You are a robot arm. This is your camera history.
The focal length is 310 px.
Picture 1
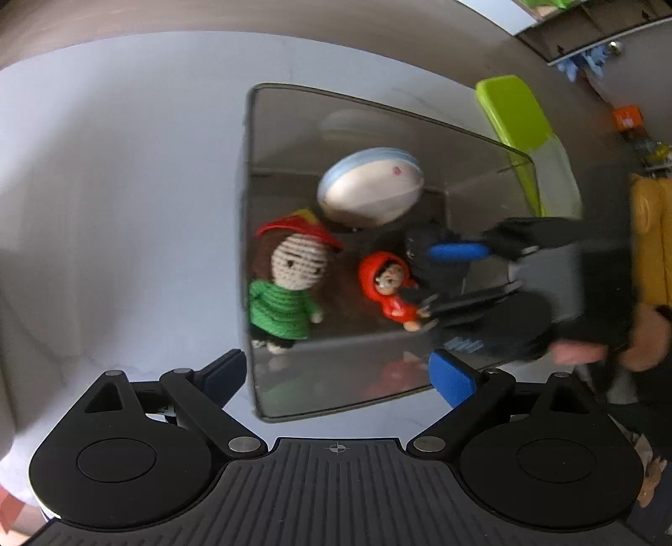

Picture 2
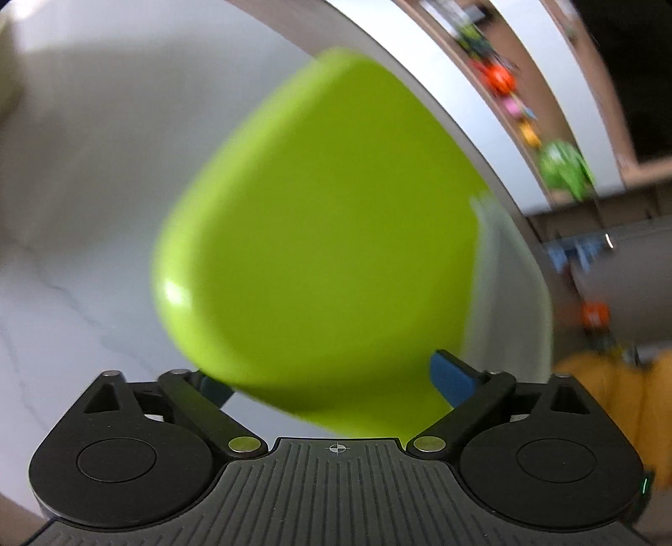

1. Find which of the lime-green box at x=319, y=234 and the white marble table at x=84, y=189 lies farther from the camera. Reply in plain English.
The farther one is the white marble table.
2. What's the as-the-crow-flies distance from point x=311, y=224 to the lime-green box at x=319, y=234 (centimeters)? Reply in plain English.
Approximately 0.6 centimetres.
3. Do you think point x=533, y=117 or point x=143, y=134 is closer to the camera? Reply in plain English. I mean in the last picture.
Point x=143, y=134 is closer to the camera.
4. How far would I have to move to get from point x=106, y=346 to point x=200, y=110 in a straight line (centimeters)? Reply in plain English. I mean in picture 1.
I get 23.5 centimetres.
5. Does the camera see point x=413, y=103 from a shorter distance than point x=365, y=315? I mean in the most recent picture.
No.
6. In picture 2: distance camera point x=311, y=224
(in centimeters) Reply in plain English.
Somewhere near 13.6 centimetres.
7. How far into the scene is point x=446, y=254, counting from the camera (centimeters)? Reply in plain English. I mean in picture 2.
It's 17.9 centimetres away.
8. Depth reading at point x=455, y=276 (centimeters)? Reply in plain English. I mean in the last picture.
18.0 centimetres, roughly.
